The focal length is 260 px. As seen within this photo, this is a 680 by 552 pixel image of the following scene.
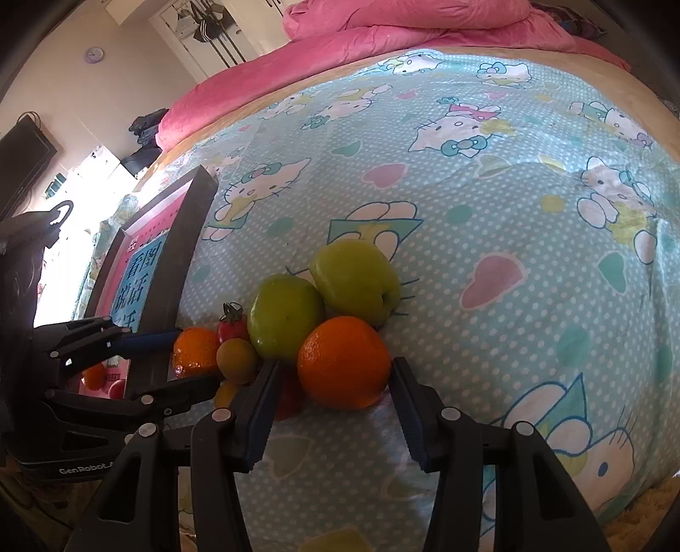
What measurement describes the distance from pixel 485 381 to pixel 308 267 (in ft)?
0.410

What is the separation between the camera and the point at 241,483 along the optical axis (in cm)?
11.3

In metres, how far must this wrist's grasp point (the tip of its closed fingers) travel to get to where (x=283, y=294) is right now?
0.047

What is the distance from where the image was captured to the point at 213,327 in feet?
0.581

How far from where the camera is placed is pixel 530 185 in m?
0.128

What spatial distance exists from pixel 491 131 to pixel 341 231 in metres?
0.166

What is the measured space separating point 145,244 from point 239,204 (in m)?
0.181

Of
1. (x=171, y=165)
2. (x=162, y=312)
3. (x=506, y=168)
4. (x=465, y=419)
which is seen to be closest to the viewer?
(x=465, y=419)

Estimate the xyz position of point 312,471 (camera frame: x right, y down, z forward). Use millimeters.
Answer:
(-12, 84, 105)

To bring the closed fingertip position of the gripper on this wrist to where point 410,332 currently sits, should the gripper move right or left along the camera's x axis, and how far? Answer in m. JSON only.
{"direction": "right", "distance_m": 0.034}

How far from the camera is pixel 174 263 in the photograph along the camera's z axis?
0.211 metres

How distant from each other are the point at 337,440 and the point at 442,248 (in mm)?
115

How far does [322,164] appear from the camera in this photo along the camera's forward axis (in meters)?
0.221

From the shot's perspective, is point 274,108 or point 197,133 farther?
point 197,133

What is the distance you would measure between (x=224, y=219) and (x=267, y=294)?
0.148 m

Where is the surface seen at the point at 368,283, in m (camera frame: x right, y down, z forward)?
(0.015, -0.006, 0.122)

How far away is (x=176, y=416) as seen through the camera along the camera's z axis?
0.153 metres

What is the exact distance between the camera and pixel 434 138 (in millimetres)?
185

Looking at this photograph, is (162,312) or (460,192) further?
(162,312)

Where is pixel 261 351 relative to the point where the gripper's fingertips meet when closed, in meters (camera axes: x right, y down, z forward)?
(-0.040, -0.008, 0.000)

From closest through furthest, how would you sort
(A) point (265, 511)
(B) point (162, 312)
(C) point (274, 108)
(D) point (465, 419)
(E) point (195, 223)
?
(D) point (465, 419) < (A) point (265, 511) < (B) point (162, 312) < (E) point (195, 223) < (C) point (274, 108)

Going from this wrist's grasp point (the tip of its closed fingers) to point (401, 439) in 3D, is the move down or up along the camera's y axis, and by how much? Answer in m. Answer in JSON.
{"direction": "down", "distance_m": 0.024}

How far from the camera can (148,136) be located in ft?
4.537

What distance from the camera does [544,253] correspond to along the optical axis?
104 millimetres

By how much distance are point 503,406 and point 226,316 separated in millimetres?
154

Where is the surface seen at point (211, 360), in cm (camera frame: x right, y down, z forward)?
(-7.5, 3.8, 13.9)

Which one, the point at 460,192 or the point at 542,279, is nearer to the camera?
the point at 542,279
